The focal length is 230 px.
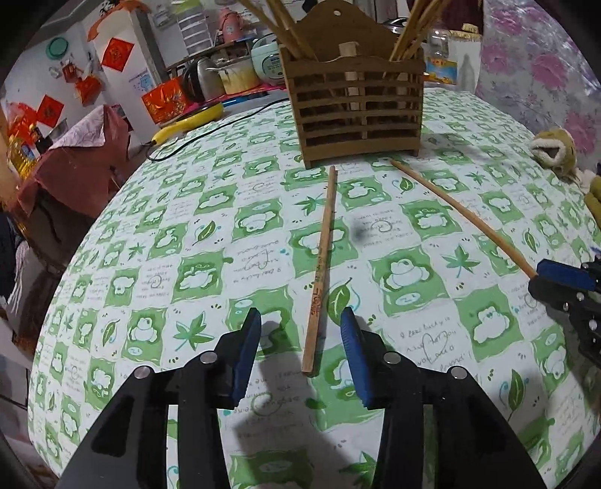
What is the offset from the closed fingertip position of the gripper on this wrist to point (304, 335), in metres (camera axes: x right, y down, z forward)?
(0.002, 0.009, -0.007)

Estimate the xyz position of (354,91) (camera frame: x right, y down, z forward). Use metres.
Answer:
(0.052, -0.161, 0.181)

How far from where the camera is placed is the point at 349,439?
3.24 inches

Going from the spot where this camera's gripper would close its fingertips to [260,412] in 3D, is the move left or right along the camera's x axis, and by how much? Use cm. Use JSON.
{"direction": "left", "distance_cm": 2.1}

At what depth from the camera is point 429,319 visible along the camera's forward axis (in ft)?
0.38

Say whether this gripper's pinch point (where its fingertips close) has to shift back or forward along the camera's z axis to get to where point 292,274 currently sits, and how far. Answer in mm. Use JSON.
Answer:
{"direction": "forward", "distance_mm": 21}

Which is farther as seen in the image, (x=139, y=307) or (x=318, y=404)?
(x=139, y=307)

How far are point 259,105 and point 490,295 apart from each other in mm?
682

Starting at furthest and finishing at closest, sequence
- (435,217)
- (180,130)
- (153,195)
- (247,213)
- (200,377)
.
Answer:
(180,130) → (153,195) → (247,213) → (435,217) → (200,377)

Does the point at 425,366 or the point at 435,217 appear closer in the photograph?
the point at 425,366

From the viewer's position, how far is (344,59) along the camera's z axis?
15.3cm

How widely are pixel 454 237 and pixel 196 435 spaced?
0.621 ft

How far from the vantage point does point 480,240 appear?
0.14 m

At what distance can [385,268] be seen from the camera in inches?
5.66

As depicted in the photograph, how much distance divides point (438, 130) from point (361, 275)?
0.989ft

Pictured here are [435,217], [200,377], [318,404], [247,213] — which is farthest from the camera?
[247,213]

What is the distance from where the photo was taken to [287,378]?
0.11 metres

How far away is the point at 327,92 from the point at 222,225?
16.1cm

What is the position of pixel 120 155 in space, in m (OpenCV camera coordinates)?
(-1.472, -0.819, 1.308)

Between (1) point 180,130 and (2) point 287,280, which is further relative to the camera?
(1) point 180,130

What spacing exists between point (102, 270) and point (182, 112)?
6.177 feet

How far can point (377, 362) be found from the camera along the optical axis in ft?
0.25

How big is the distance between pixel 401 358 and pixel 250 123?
0.46 m

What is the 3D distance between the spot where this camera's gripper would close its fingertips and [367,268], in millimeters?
53

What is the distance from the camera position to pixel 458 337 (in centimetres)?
10.4

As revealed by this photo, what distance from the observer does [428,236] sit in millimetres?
154

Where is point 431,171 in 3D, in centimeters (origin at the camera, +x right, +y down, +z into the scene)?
(13.9, -9.1, 20.8)
